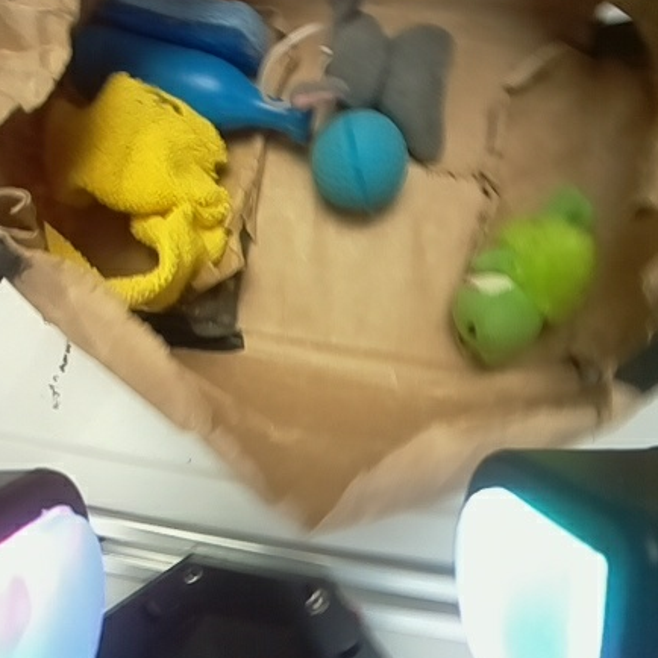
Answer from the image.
What's the end-to-end length of the green animal, in millimeters? Digits only. Answer: 64
How broad is the green animal, in millimeters? Digits only. Answer: 42
From the camera, how far is the green animal, in millimeters? Digits only. Answer: 192
